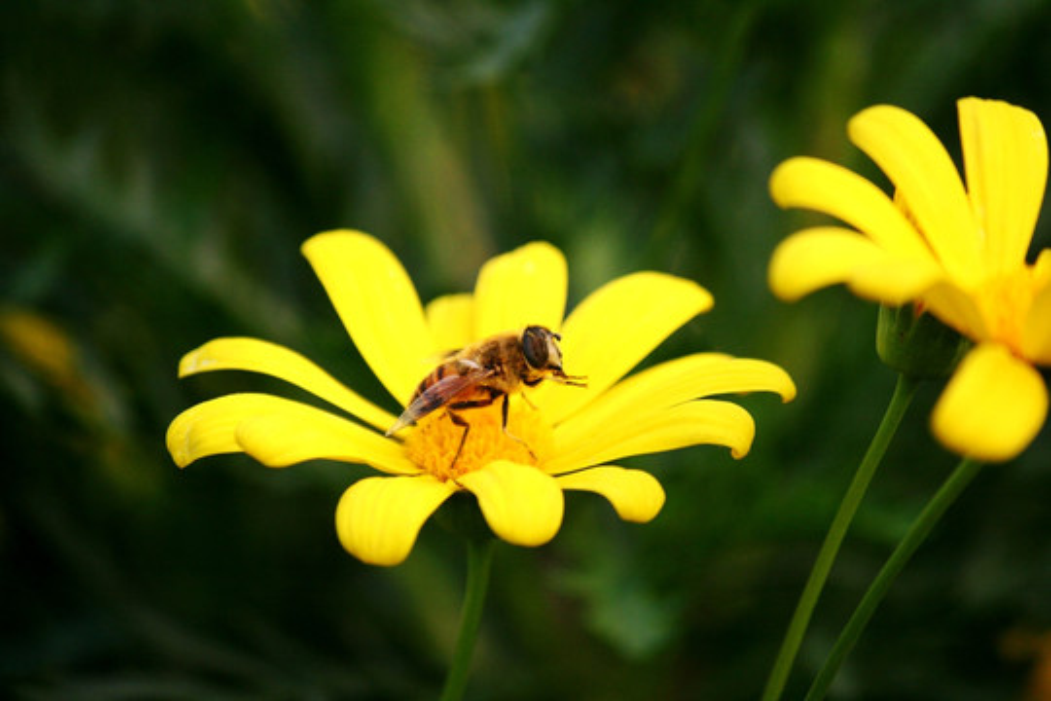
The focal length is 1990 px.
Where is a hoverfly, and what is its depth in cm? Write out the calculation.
Pixel: (489, 376)
Opposite edges: (388, 431), (561, 337)
Span in pixels = √((561 - 388)² + (431 - 337)²) = 197 px
Real span ≈ 1.3 cm
Distance from the camera = focal length · real span / span in pixels = 1990 · 1.3 / 197 = 13.1 cm
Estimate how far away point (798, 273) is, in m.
0.108
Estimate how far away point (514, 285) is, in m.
0.150
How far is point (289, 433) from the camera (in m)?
0.121
